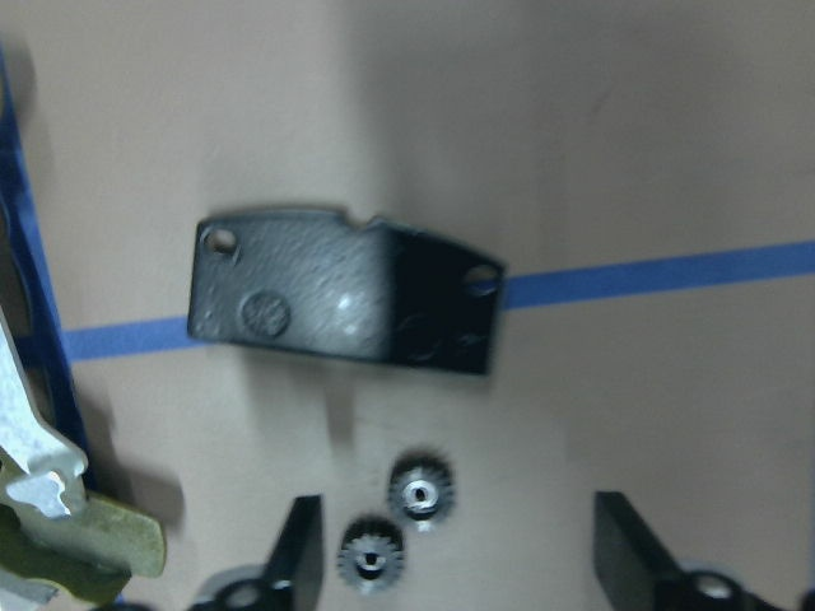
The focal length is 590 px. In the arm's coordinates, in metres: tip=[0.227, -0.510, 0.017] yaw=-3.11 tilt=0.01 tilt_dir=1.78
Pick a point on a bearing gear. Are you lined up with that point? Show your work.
Bearing gear: pixel (419, 486)
Spot straight below the gripper: (450, 477)
Error right in the image ≈ -0.010 m
Error up in the image ≈ -0.003 m
Image right, in the arm's axes = (cos(yaw), sin(yaw)) = (cos(-3.11), sin(-3.11)) = (-1.000, -0.032)
Image up, in the arm's axes = (-sin(yaw), cos(yaw)) = (0.032, -1.000)
Move = error right × image right + error up × image up = -0.010 × (-1.000, -0.032) + (-0.003) × (0.032, -1.000) = (0.010, 0.003) m
New position = tip + move = (0.227, -0.510) + (0.010, 0.003) = (0.237, -0.507) m
Distance to move = √(0.010² + 0.003²) = 0.010 m
Lined up (within 0.02 m)? 0.010 < 0.02, so yes
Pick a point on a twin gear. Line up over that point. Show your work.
Twin gear: pixel (371, 555)
Spot straight below the gripper: (450, 477)
Error right in the image ≈ -0.026 m
Error up in the image ≈ -0.026 m
Image right, in the arm's axes = (cos(yaw), sin(yaw)) = (cos(-3.11), sin(-3.11)) = (-1.000, -0.032)
Image up, in the arm's axes = (-sin(yaw), cos(yaw)) = (0.032, -1.000)
Move = error right × image right + error up × image up = -0.026 × (-1.000, -0.032) + (-0.026) × (0.032, -1.000) = (0.025, 0.027) m
New position = tip + move = (0.227, -0.510) + (0.025, 0.027) = (0.252, -0.483) m
Distance to move = √(0.025² + 0.027²) = 0.037 m
Lined up before moving (within 0.02 m)? 0.037 ≥ 0.02, so no
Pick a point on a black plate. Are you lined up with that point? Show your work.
Black plate: pixel (345, 290)
Spot straight below the gripper: (450, 477)
Error right in the image ≈ -0.030 m
Error up in the image ≈ 0.062 m
Image right, in the arm's axes = (cos(yaw), sin(yaw)) = (cos(-3.11), sin(-3.11)) = (-1.000, -0.032)
Image up, in the arm's axes = (-sin(yaw), cos(yaw)) = (0.032, -1.000)
Move = error right × image right + error up × image up = -0.030 × (-1.000, -0.032) + 0.062 × (0.032, -1.000) = (0.032, -0.061) m
New position = tip + move = (0.227, -0.510) + (0.032, -0.061) = (0.259, -0.571) m
Distance to move = √(0.032² + (-0.061)²) = 0.069 m
Lined up (within 0.02 m)? 0.069 ≥ 0.02, so no
